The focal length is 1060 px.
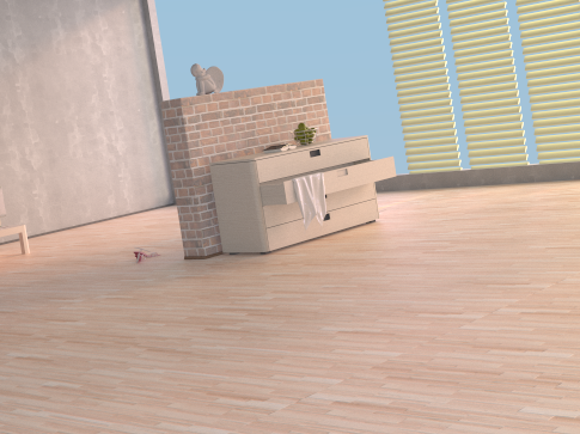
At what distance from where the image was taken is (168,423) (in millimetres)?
3346

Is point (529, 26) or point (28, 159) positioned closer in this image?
point (529, 26)

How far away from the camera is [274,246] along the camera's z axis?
6.72m

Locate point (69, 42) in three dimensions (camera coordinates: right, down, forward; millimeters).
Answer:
(-2220, -1759, 10557)

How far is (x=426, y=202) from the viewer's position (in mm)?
8183

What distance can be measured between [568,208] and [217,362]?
3408 mm

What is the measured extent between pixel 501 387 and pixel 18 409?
1.70m

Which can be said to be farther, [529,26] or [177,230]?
[177,230]

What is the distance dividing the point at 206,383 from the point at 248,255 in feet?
9.96

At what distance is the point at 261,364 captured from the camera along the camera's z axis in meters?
3.93

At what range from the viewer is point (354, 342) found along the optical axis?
4043 millimetres

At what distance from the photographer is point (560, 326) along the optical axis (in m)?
3.82

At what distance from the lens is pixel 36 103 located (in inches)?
404

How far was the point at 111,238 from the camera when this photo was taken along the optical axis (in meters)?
9.02

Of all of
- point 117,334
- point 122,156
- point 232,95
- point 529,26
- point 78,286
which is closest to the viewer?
point 117,334

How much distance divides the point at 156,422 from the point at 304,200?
3.36m

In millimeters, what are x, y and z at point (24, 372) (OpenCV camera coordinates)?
(-1090, 636, 4373)

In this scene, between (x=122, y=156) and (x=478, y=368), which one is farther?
(x=122, y=156)

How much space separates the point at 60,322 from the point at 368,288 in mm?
1588

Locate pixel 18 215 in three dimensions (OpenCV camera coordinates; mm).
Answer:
(-2592, -12, 10078)

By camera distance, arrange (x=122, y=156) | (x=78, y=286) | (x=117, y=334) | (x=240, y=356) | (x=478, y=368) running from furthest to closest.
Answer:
1. (x=122, y=156)
2. (x=78, y=286)
3. (x=117, y=334)
4. (x=240, y=356)
5. (x=478, y=368)

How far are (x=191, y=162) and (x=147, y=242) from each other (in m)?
1.68

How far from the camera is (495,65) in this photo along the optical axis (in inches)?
335
